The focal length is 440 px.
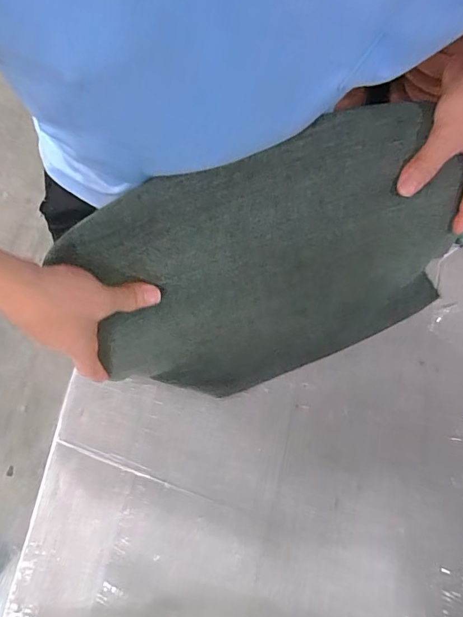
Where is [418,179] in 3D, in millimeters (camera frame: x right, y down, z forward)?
(178, -122, 421)

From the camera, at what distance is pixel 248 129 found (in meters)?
0.33

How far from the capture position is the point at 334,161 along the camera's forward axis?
0.41 meters

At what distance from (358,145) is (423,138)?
0.07 m

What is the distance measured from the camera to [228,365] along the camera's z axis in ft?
1.70

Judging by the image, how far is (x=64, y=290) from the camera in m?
0.37

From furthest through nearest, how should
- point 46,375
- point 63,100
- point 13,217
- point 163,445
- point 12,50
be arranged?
point 13,217 → point 46,375 → point 163,445 → point 63,100 → point 12,50

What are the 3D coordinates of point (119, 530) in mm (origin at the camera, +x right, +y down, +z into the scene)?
(-124, 246, 484)

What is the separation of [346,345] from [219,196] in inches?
9.78

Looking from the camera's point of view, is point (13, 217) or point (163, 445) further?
point (13, 217)

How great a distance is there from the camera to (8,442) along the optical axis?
124.0 cm

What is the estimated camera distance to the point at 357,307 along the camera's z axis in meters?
0.52

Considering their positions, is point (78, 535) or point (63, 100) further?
point (78, 535)

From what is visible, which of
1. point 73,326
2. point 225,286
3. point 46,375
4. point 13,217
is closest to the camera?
point 73,326

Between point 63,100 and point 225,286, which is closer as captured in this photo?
point 63,100

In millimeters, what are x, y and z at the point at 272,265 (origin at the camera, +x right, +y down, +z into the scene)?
(42, -44, 457)

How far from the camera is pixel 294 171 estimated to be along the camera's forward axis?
0.40 metres

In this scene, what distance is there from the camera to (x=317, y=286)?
0.49 meters

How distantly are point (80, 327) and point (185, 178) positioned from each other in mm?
162

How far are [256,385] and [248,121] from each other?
12.01 inches

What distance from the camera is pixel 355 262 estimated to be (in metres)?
0.48

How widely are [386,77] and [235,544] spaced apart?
45.5 centimetres

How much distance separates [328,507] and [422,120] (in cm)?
40.5
